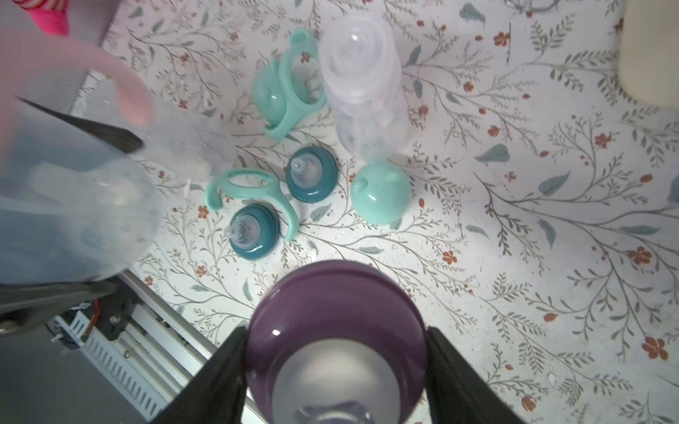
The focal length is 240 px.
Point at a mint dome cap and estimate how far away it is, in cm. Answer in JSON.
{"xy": [381, 193], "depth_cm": 23.4}
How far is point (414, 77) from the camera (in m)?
0.289
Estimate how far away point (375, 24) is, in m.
0.155
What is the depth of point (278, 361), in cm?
7.7
